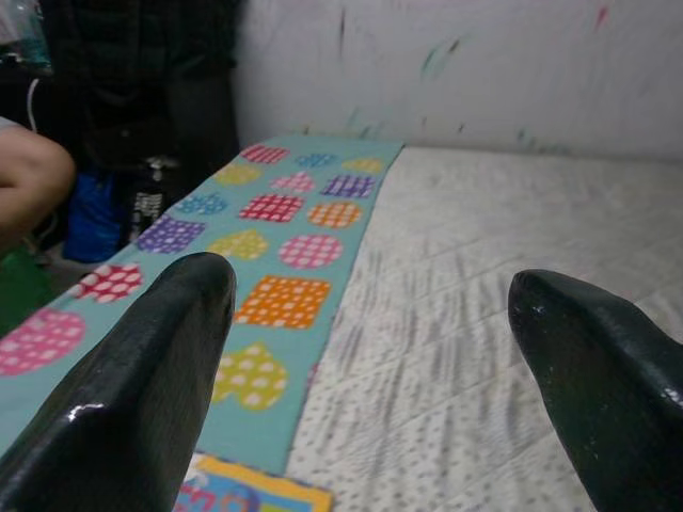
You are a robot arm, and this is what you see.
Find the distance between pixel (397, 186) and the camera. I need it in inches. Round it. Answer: Approx. 45 in
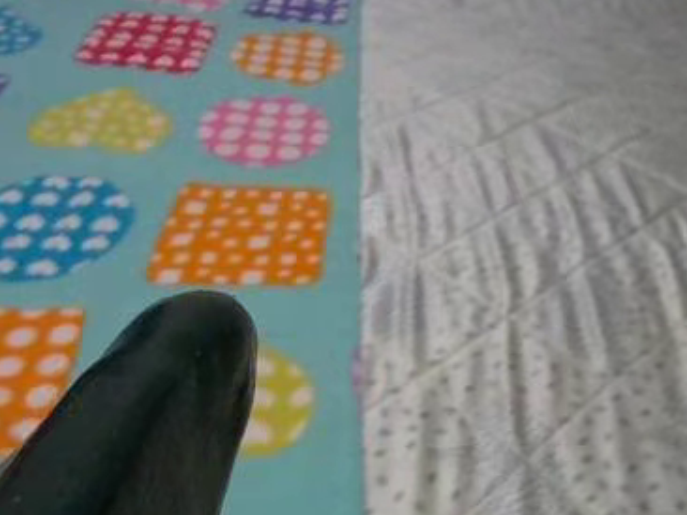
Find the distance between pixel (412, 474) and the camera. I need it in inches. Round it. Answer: Approx. 18 in
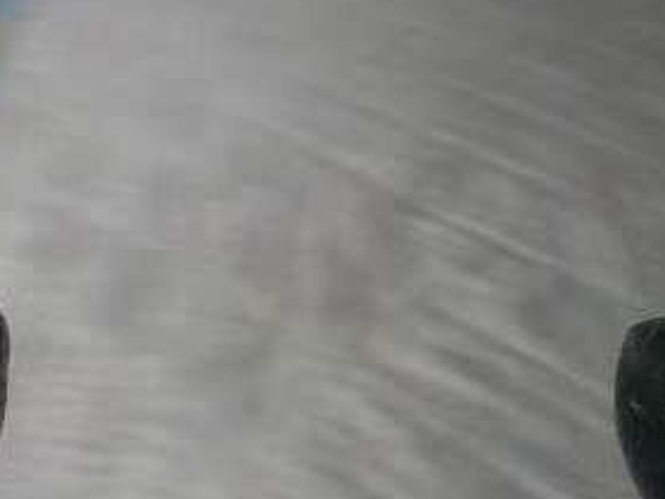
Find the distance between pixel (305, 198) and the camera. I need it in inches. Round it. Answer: Approx. 30 in
